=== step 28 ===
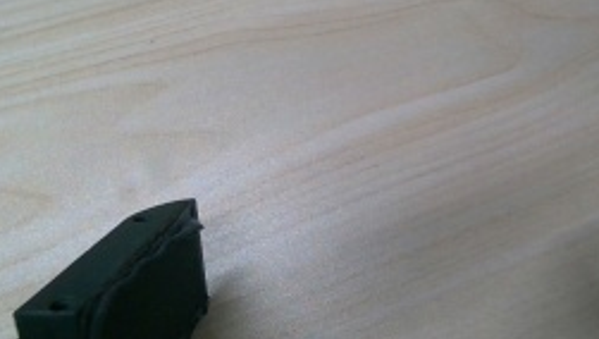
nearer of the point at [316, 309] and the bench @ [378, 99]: point at [316, 309]
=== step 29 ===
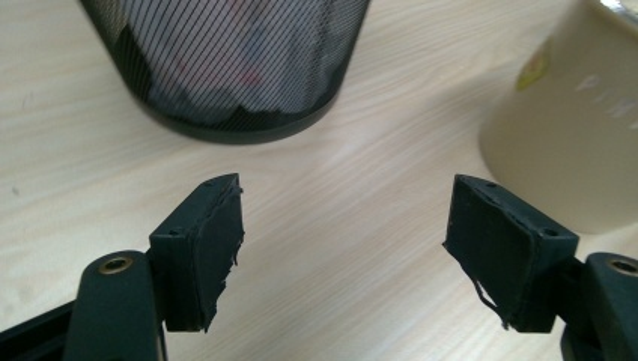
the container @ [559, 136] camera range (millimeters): 204
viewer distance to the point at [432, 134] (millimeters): 280
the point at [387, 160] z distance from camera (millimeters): 256
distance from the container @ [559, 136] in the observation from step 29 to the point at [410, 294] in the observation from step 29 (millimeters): 137
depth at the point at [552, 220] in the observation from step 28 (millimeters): 104
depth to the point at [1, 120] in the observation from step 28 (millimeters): 135
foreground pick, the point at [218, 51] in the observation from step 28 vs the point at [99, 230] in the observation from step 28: point at [99, 230] in the observation from step 28
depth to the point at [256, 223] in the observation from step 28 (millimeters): 112
